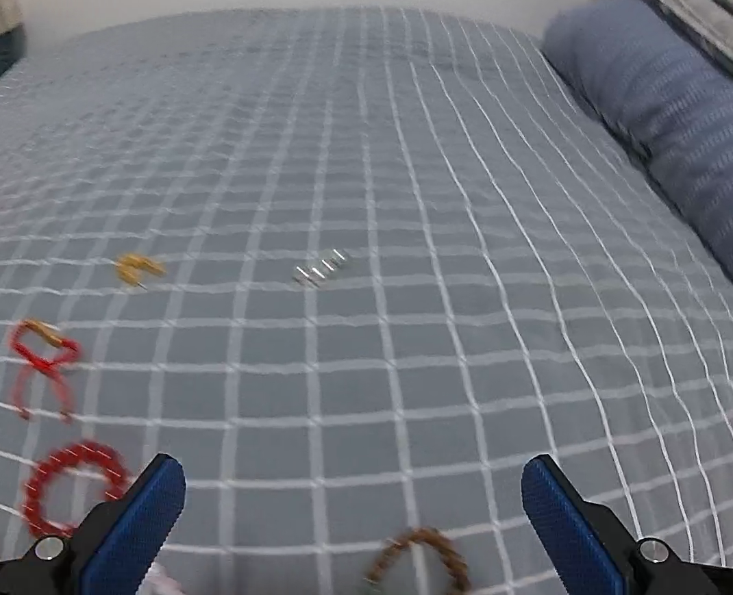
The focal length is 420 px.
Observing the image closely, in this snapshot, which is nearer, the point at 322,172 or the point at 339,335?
the point at 339,335

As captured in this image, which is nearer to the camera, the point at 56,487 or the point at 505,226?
the point at 56,487

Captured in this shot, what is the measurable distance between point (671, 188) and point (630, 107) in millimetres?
185

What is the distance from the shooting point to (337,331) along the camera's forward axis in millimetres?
278

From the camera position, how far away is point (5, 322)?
251mm

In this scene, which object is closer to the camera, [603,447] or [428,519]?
[428,519]

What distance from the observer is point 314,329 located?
277 mm

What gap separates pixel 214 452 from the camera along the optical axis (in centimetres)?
21.1

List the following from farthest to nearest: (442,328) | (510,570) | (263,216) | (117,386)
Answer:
(263,216) → (442,328) → (117,386) → (510,570)

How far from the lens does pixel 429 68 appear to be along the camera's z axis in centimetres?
74.7

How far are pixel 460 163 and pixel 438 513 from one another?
1.320ft

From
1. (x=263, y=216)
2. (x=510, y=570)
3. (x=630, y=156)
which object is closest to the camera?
(x=510, y=570)

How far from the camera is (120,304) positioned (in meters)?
0.276

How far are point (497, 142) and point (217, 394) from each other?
0.499 meters

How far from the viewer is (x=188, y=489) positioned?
7.69 inches

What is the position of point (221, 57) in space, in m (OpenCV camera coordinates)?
(-0.284, -0.492, 0.718)

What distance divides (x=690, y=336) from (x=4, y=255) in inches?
26.12

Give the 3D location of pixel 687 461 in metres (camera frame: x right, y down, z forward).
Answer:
(0.239, 0.112, 0.227)

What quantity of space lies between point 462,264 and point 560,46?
779 mm

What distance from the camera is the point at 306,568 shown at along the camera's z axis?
175 millimetres

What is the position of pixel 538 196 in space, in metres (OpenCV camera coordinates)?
(0.196, -0.120, 0.449)

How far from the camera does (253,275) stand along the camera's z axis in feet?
1.012

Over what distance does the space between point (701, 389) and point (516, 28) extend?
3.518 ft
